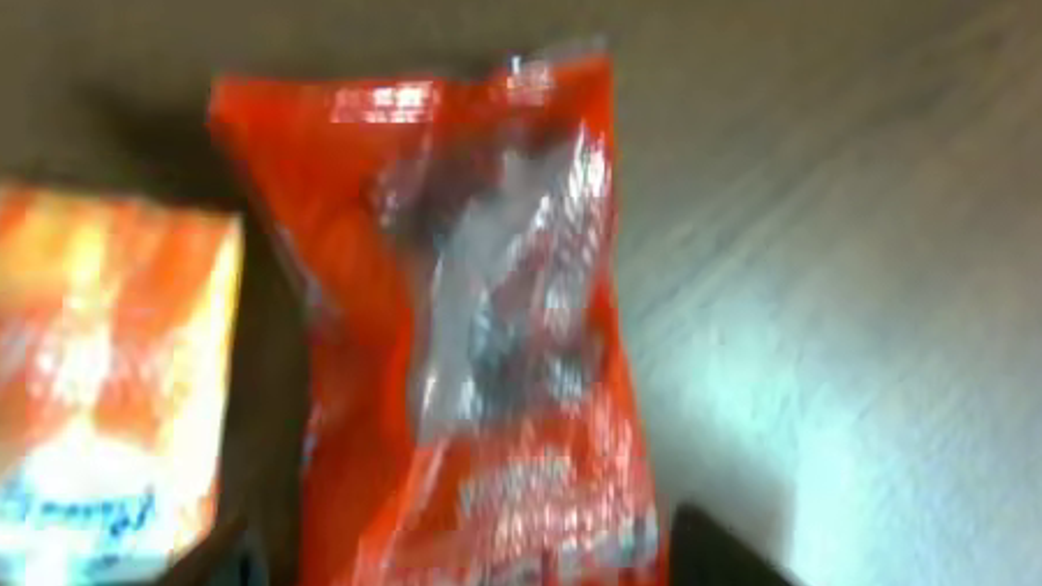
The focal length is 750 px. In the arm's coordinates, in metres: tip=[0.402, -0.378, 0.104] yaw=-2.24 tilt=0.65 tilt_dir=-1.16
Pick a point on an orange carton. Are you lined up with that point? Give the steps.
Orange carton: at (77, 397)
Where the gripper would land if it went straight down: (345, 463)
Offset right in the image ≈ -0.057 m
Offset up in the image ≈ 0.015 m
Image right, in the arm's axes = (cos(yaw), sin(yaw)) = (cos(-2.24), sin(-2.24)) = (-0.620, -0.784)
Image up, in the arm's axes = (-sin(yaw), cos(yaw)) = (0.784, -0.620)
Move = offset right × image right + offset up × image up = -0.057 × (-0.620, -0.784) + 0.015 × (0.784, -0.620) = (0.047, 0.035) m
Target = tip + move = (0.402, -0.378) + (0.047, 0.035) = (0.449, -0.343) m
Distance to move = √(0.047² + 0.035²) = 0.059 m
Lined up (within 0.02 m)? 0.059 ≥ 0.02, so no
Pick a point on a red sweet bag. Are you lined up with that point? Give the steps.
Red sweet bag: at (471, 327)
Where the gripper would land if it went straight down: (345, 463)
Offset right in the image ≈ 0.027 m
Offset up in the image ≈ 0.032 m
Image right, in the arm's axes = (cos(yaw), sin(yaw)) = (cos(-2.24), sin(-2.24)) = (-0.620, -0.784)
Image up, in the arm's axes = (-sin(yaw), cos(yaw)) = (0.784, -0.620)
Move = offset right × image right + offset up × image up = 0.027 × (-0.620, -0.784) + 0.032 × (0.784, -0.620) = (0.008, -0.041) m
Target = tip + move = (0.402, -0.378) + (0.008, -0.041) = (0.410, -0.419) m
Distance to move = √(0.008² + (-0.041)²) = 0.042 m
Lined up (within 0.02 m)? 0.042 ≥ 0.02, so no
